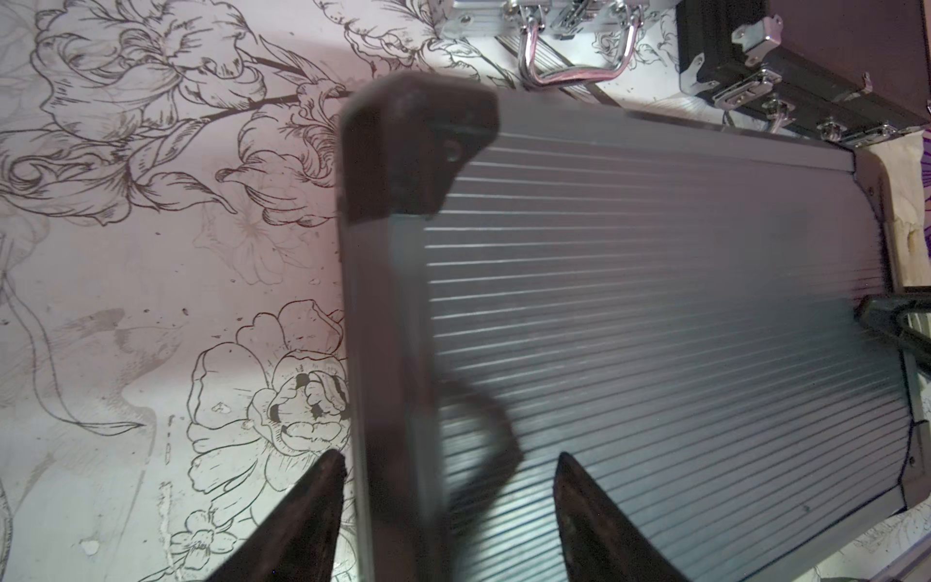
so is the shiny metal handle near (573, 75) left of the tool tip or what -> No.
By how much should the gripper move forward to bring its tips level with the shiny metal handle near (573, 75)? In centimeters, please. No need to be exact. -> 22 cm.
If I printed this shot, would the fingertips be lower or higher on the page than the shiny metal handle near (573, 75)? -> Lower.
